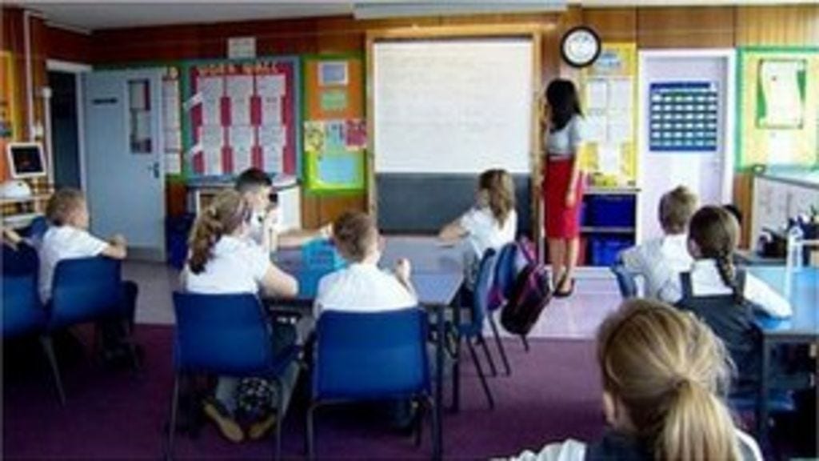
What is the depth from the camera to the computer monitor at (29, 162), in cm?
699.6
